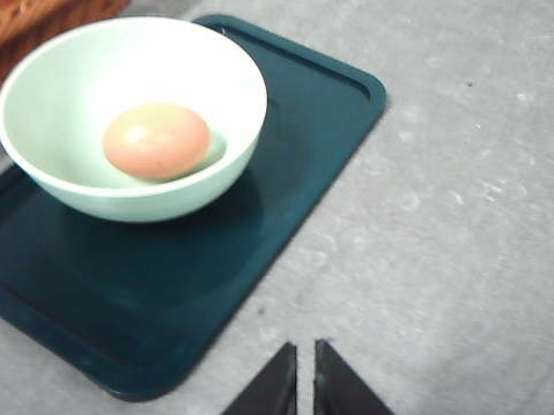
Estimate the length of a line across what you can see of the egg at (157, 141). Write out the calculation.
Actual size ~ 5.7 cm
Opposite edges: (103, 141), (209, 141)
Size in the image = 209 - 103 = 106 px
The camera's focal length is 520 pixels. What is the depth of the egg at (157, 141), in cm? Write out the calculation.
Depth = focal length * actual size / size in the image = 520 * 5.7 / 106 = 28.0 cm
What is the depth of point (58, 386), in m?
0.247
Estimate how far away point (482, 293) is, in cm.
29.3
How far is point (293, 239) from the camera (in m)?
0.304
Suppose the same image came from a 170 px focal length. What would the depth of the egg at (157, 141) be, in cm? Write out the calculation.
Depth = focal length * actual size / size in the image = 170 * 5.7 / 106 = 9.1 cm
